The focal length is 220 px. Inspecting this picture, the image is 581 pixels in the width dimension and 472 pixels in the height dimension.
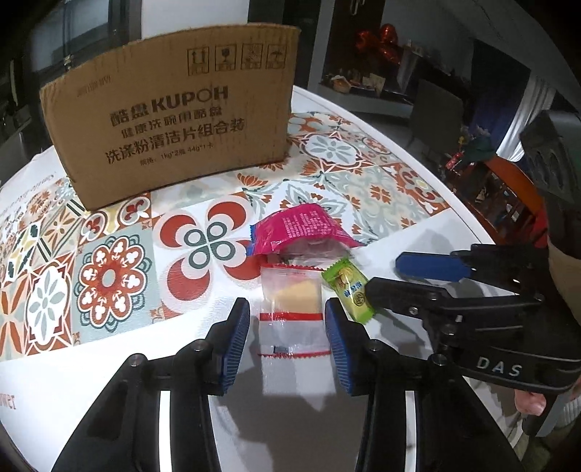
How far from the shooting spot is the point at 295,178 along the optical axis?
22.6 cm

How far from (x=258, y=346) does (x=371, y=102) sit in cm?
264.9

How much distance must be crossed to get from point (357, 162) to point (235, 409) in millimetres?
288

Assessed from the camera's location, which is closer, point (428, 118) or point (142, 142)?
point (142, 142)

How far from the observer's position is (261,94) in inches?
6.45

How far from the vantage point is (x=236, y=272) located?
0.155 m

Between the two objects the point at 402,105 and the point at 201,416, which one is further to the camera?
the point at 402,105

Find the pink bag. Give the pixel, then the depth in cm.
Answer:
(296,227), 14.0 cm

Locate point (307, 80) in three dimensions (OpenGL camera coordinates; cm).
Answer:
(23.6, 204.8, -217.5)

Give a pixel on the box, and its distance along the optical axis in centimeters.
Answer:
(174,113), 14.4 centimeters

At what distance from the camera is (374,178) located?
24.8 cm

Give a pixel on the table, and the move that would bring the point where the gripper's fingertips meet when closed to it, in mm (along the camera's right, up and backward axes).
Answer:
(418,232), offset (134, 49, -70)

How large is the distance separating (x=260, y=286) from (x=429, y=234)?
0.182m

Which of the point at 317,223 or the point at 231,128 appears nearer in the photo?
the point at 317,223

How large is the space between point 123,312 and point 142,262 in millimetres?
43

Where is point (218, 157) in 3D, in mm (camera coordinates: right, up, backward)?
(-68, 89, -202)

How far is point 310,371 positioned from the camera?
0.120 meters

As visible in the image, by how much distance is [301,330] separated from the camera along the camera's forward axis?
0.128m

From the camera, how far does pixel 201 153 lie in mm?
189

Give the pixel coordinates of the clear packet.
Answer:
[292, 309]

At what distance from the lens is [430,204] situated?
235 millimetres
